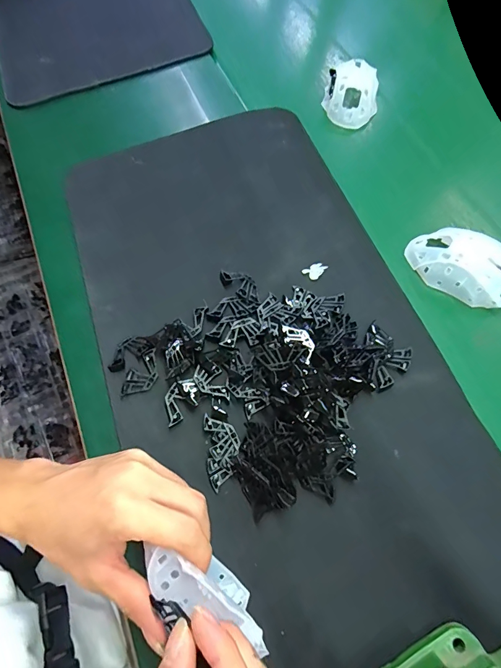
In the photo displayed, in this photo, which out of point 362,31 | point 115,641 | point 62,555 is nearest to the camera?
point 62,555

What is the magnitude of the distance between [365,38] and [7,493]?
1.327 metres

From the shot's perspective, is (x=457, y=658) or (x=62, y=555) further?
(x=457, y=658)

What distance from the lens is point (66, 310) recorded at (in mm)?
391

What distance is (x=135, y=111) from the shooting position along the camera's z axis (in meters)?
0.500

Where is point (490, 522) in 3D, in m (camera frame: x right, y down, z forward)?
(0.181, 0.142, 0.272)

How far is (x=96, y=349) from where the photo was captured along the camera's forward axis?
14.35 inches

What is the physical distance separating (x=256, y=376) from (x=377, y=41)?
1193 millimetres

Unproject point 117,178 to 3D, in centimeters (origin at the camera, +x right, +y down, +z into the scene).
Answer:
(-16.0, -18.7, 43.4)

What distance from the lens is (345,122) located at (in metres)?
0.466

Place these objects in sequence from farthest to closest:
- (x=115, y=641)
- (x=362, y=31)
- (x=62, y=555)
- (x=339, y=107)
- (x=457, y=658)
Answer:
(x=362, y=31)
(x=339, y=107)
(x=115, y=641)
(x=457, y=658)
(x=62, y=555)

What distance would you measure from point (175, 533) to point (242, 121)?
1.464 ft

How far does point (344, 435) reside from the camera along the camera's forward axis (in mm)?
305

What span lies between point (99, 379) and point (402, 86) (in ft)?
4.312

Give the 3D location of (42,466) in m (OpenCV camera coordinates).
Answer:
(-0.149, 0.095, 0.257)

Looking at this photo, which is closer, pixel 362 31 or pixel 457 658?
pixel 457 658

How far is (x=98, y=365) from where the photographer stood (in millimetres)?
355

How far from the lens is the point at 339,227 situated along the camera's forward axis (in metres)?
0.396

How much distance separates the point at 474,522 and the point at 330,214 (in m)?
0.317

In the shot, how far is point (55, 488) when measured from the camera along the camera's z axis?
23.3 cm

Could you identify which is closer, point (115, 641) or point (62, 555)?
point (62, 555)

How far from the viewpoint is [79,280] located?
39.2 centimetres

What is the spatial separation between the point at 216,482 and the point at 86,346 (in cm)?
19.2
